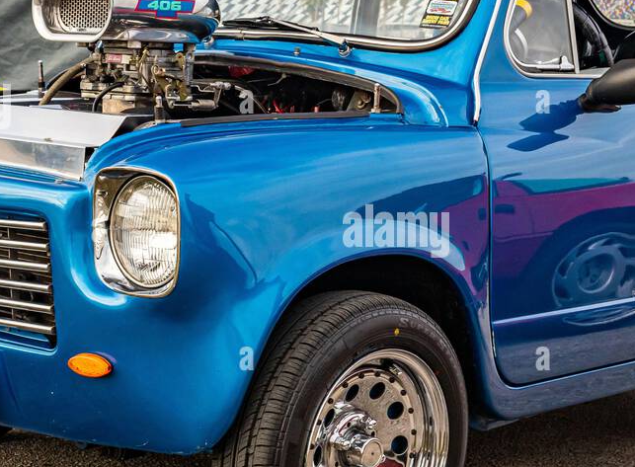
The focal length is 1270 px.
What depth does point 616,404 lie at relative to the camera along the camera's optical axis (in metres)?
5.63

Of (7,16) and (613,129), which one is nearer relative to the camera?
(613,129)

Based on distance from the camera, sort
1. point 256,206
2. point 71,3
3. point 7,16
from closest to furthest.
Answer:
point 256,206
point 71,3
point 7,16

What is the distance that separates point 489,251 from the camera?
3579 mm

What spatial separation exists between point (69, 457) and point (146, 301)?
160 cm

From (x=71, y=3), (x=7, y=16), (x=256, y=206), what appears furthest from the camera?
(x=7, y=16)

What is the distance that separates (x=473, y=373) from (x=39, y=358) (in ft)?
4.10

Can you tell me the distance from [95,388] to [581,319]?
1.56m

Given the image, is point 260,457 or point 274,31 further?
point 274,31

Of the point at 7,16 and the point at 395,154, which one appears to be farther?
the point at 7,16

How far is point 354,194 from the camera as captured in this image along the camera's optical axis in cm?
326

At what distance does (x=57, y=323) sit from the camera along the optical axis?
3169 mm

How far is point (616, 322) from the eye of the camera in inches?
157

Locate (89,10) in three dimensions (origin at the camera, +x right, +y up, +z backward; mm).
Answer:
(-673, 660, -3830)

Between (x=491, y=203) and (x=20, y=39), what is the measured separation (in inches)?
187

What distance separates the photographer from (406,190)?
11.1ft

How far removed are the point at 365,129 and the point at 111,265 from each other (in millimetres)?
817

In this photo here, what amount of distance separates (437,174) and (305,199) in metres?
0.48

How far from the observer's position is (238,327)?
119 inches

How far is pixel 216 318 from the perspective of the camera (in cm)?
302

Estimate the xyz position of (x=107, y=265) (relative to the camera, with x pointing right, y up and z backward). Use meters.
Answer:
(-0.51, -0.08, -3.10)

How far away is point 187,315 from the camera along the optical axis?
3.03 metres

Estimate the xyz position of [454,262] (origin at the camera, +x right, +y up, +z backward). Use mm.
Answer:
(378, -79, -3481)
